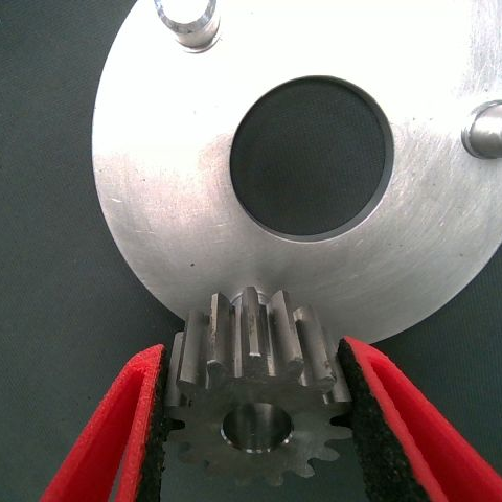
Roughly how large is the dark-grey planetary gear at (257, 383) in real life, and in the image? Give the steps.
True size ≈ 4.5 cm
Endpoints: (255, 288), (260, 477)
Size in pixels = √((260 − 255)² + (477 − 288)²) = 189 px
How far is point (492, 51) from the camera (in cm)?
11.1
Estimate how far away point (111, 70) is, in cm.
11.7
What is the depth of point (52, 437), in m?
0.171
